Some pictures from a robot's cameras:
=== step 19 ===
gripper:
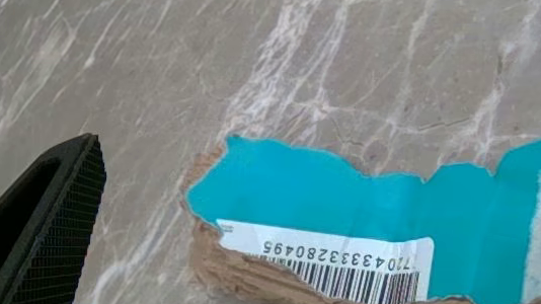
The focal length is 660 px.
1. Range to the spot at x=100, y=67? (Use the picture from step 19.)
Approximately 33.5 centimetres.
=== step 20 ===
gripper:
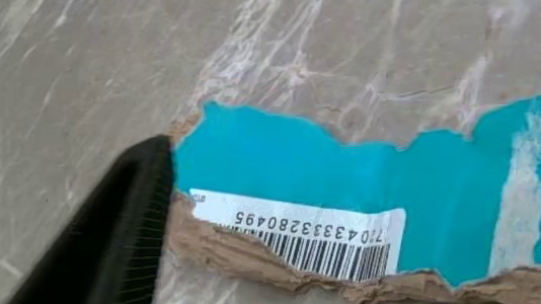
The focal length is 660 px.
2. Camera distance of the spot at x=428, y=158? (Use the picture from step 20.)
Around 14.3 centimetres.
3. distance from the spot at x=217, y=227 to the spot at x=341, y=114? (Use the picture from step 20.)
About 4.7 centimetres, straight-line.
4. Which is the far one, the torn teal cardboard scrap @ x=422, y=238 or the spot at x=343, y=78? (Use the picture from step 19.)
The spot at x=343, y=78 is more distant.
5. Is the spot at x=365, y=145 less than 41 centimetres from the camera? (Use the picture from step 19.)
yes
